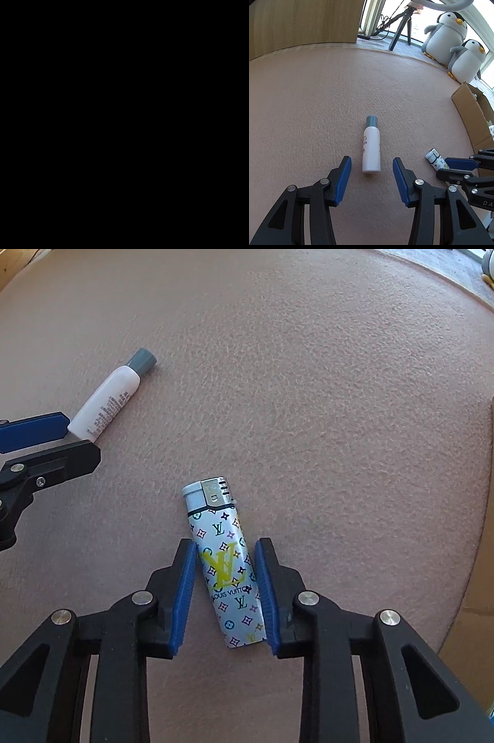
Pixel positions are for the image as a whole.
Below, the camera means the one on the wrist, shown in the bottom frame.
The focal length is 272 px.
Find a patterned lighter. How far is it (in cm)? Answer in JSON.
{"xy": [223, 562], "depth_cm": 11.7}
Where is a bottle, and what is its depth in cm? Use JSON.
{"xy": [109, 405], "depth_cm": 15.4}
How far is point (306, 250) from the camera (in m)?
0.19
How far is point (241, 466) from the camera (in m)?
0.14
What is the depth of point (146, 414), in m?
0.16
